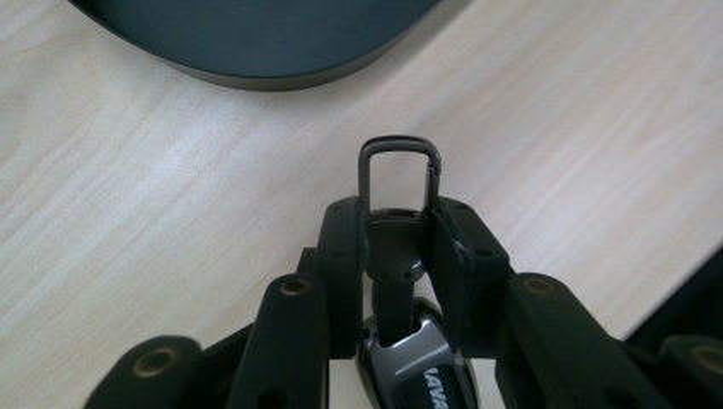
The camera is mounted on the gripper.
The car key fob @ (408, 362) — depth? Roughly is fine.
about 10 cm

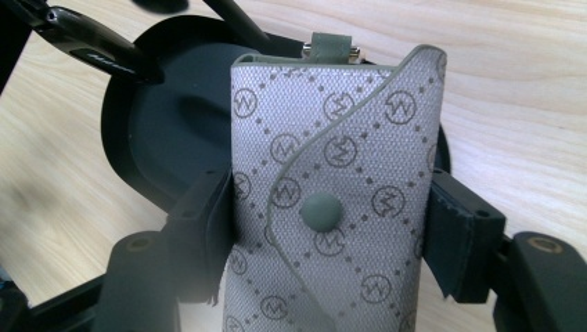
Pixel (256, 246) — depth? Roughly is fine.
about 8 cm

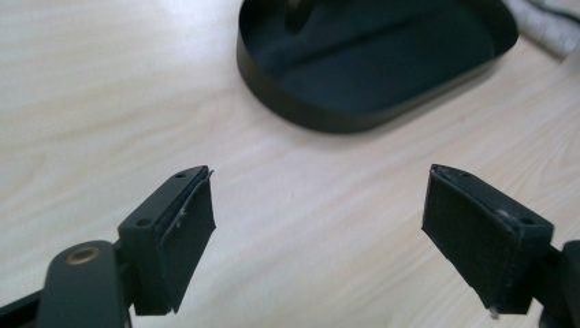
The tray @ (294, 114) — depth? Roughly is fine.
about 21 cm

